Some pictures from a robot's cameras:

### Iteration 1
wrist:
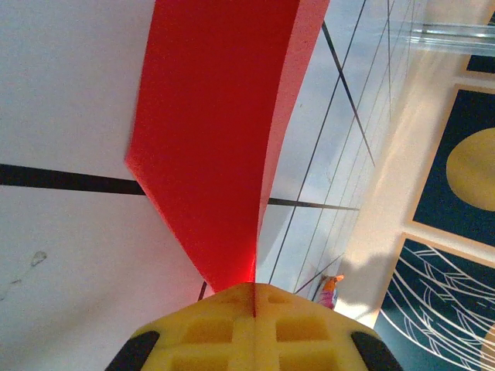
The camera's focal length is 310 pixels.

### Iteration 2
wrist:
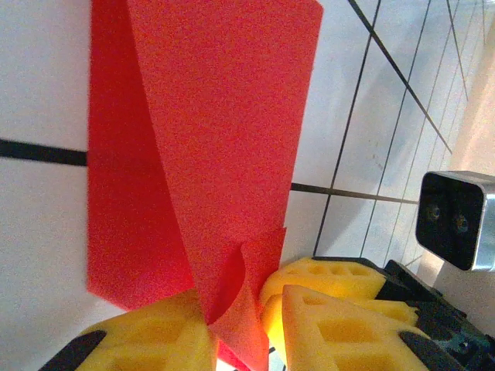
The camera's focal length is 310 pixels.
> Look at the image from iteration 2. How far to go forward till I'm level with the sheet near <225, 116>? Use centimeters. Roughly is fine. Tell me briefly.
About 4 centimeters, forward only.
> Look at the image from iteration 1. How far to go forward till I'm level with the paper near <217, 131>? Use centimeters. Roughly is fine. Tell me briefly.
1 centimeter more.
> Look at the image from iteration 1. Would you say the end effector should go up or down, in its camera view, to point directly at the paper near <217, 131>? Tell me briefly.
Up.
